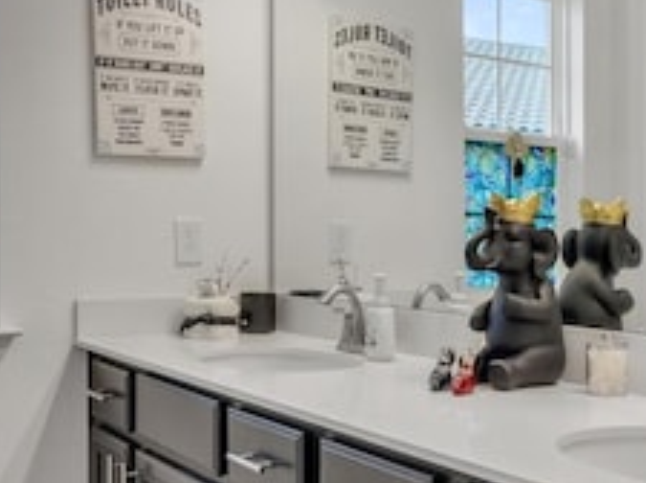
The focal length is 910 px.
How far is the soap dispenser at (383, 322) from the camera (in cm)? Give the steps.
Opposite edges: (379, 273), (382, 361)
True size ~ 20.3 cm
Apparent size = sqrt((382 - 379)**2 + (361 - 273)**2) = 88 px
Depth = focal length * true size / apparent size = 910 * 20.3 / 88 = 209.9 cm
